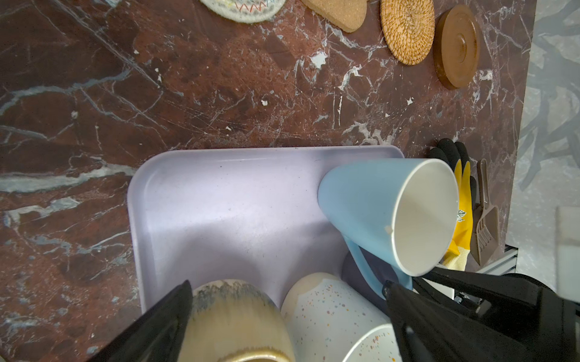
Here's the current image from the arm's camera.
(1) How far in front of the end effector tip, along its axis, is the whitish woven round coaster located at x=407, y=17?
[A] 145.3 cm [B] 81.9 cm [C] 46.2 cm [D] 26.0 cm
Solution: [D] 26.0 cm
(2) Which is closest to the pincers, the tray located at x=226, y=217 or the amber-brown coaster located at x=456, y=43?
[A] the tray [B] the amber-brown coaster
Solution: [A] the tray
(3) In the camera on the hand, the whitish woven round coaster located at x=407, y=17 is how much up or down from the gripper center line?
[A] down: 14.7 cm [B] up: 14.7 cm
Solution: [B] up: 14.7 cm
(4) Relative to the hand, does the whitish woven round coaster located at x=407, y=17 fall on the left or right?
[A] left [B] right
Solution: [B] right
